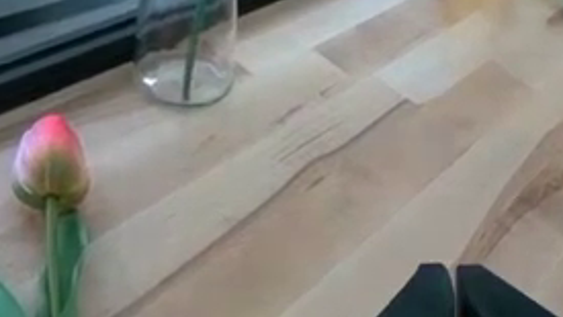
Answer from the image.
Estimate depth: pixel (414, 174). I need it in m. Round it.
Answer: About 0.39 meters from the camera.
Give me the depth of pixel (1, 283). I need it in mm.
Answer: It's roughly 293 millimeters from the lens.
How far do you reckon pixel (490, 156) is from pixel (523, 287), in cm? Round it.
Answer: It's about 10 centimeters.
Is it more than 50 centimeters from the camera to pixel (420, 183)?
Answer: nope
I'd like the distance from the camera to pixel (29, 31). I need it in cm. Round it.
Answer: Roughly 178 centimeters.
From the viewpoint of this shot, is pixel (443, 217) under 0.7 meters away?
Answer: yep
